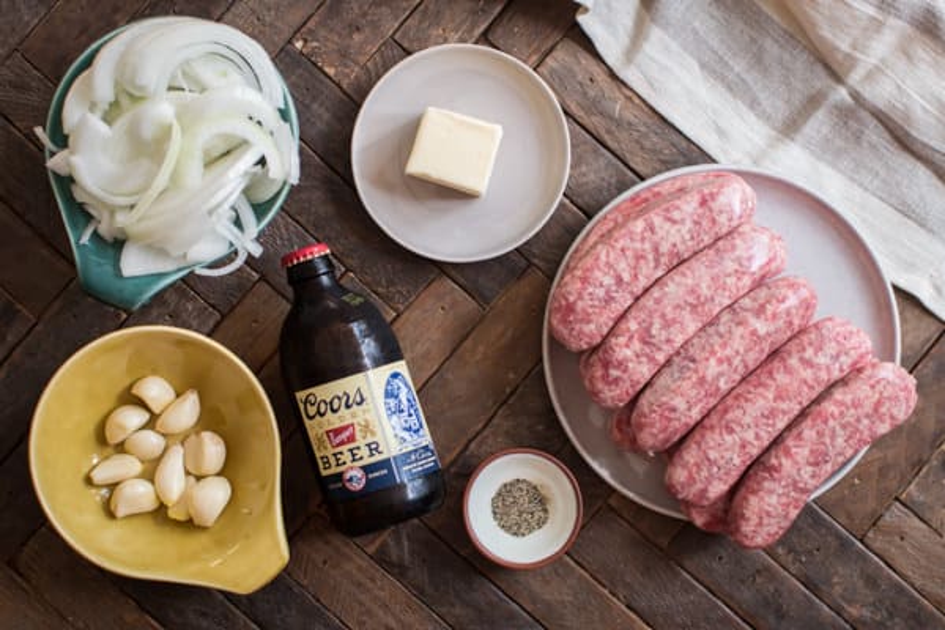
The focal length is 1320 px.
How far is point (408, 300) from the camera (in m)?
0.899
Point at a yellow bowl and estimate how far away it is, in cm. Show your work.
Pixel: (156, 534)
Opposite edges: (68, 361), (270, 578)
Span in the image = sqrt((270 - 68)^2 + (578 - 361)^2) = 296 px
True span: about 18.7 cm
Distance = focal length * true span / span in the image = 1320 * 18.7 / 296 = 83.4 cm
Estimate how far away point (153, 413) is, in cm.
85.8
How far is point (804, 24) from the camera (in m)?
0.888
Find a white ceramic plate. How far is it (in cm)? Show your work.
Pixel: (807, 259)
Opposite edges: (577, 448), (857, 233)
Span in the image = sqrt((857 - 577)^2 + (448 - 233)^2) = 353 px
True span: about 23.6 cm
Distance = focal length * true span / span in the image = 1320 * 23.6 / 353 = 88.2 cm
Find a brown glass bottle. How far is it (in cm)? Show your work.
Pixel: (355, 402)
Opposite edges: (304, 248), (396, 522)
Span in the image = sqrt((396 - 304)^2 + (522 - 248)^2) = 289 px
True span: about 18.1 cm
Distance = focal length * true span / span in the image = 1320 * 18.1 / 289 = 82.7 cm
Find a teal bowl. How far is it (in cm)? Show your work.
Pixel: (103, 251)
Opposite edges: (109, 33), (131, 307)
Span in the image = sqrt((131 - 109)^2 + (307 - 33)^2) = 275 px
True span: about 17.1 cm
Distance = focal length * true span / span in the image = 1320 * 17.1 / 275 = 82.1 cm
